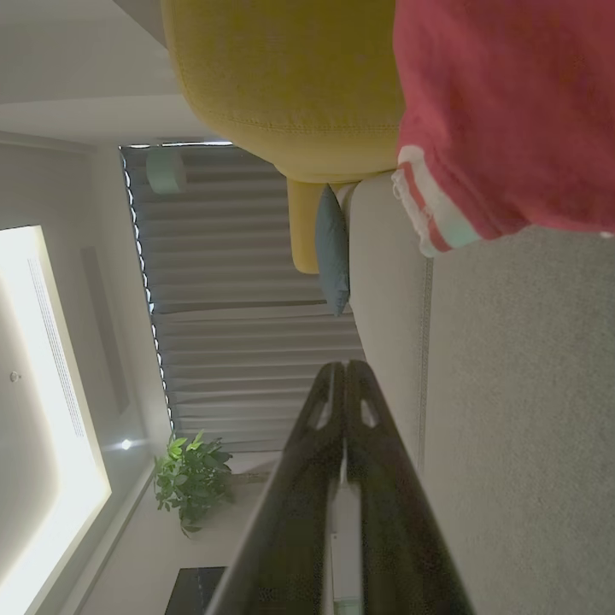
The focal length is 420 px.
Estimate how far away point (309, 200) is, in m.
2.789
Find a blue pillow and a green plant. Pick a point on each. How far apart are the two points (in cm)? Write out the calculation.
Blue pillow: at (330, 231), depth: about 177.0 cm
Green plant: at (190, 471), depth: about 353.6 cm
Offset in the image plane: about 198.1 cm
Depth offset = 353.6 - 177.0 = 176.6 cm
Straight-line distance = sqrt(offset in the image plane^2 + depth offset^2) = sqrt(198.1^2 + 176.6^2) = 265.4 cm
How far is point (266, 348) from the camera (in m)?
4.137
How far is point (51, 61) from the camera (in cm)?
158.9
